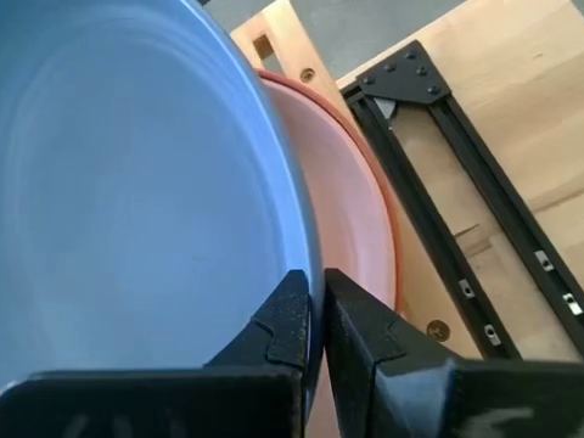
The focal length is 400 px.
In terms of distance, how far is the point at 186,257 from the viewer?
14.6cm

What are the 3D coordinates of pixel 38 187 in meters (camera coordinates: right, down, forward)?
(-0.118, -0.014, 0.178)

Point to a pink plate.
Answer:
[360,208]

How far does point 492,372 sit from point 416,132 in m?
0.345

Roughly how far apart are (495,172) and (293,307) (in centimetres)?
29.4

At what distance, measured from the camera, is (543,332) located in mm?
295

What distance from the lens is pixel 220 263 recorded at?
13.7cm

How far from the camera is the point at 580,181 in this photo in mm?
304

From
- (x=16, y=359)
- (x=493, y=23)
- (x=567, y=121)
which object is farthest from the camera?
(x=493, y=23)

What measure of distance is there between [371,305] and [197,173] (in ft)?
0.267

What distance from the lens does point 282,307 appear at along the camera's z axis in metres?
0.080

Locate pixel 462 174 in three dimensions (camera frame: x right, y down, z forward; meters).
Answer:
(0.143, -0.037, 0.336)

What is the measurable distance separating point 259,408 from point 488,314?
314 millimetres

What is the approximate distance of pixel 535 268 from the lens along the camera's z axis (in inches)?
11.78

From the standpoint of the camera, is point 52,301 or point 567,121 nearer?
point 52,301

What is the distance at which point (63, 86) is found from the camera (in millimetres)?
162

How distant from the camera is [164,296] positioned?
6.04 inches
